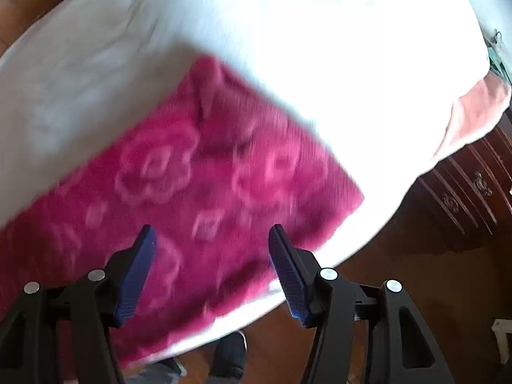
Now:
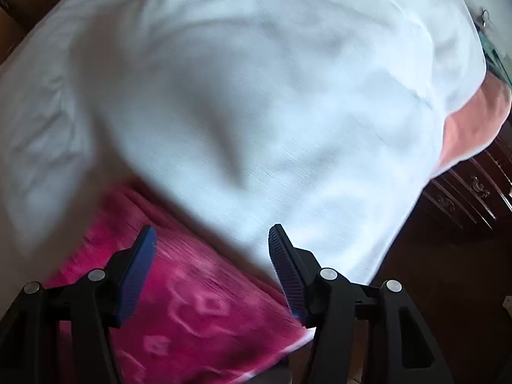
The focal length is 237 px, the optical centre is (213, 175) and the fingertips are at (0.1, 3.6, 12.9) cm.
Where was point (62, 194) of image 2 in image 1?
[118, 91]
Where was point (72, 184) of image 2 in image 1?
[132, 82]
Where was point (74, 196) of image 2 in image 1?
[132, 92]
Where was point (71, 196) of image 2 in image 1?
[128, 92]
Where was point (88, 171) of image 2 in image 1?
[151, 73]
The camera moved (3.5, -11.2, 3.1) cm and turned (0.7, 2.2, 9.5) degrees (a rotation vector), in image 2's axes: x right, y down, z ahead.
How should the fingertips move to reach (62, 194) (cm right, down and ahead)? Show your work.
Match in image 1: (118, 91)
Lens distortion: too large to triangulate
Estimated depth ≈ 25.4 cm
Right of the camera ≈ -19.0 cm
Down from the camera ≈ 2.4 cm
From the fingertips = (right, down, depth) - fingertips = (-19.0, 2.4, 25.4) - (0.1, 3.6, 12.9) = (-19.1, -1.2, 12.5) cm
Between the fingers? no
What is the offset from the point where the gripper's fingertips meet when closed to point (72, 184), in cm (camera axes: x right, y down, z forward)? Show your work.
Match in image 1: (132, 82)
Lens distortion: too large to triangulate
Estimated depth ≈ 25.5 cm
Right of the camera ≈ -17.4 cm
Down from the camera ≈ 1.1 cm
From the fingertips = (right, down, depth) - fingertips = (-17.4, 1.1, 25.5) - (0.1, 3.6, 12.9) = (-17.5, -2.5, 12.6) cm
Between the fingers? no
